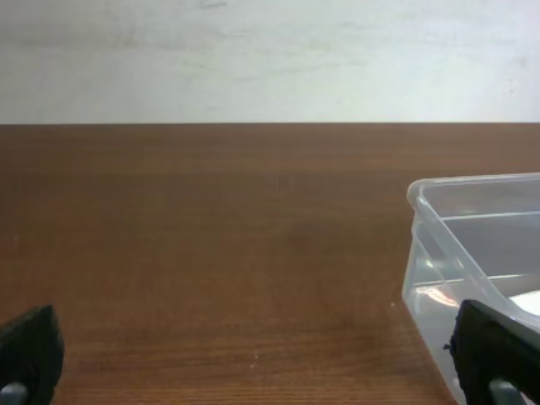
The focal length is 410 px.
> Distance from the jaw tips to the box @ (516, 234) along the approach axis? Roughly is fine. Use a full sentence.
Measured along the approach axis, the fingertips are short of the box @ (516, 234) by 9 in.
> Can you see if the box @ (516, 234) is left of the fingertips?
no
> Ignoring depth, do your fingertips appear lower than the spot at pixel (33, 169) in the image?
Yes.
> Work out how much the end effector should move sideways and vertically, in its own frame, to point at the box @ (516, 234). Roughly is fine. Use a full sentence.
The alignment correction needed for the box @ (516, 234) in the gripper frame is 9 in to the right and 5 in down.
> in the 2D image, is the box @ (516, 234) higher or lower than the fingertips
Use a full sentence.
In the 2D image, the box @ (516, 234) appears higher than the fingertips.
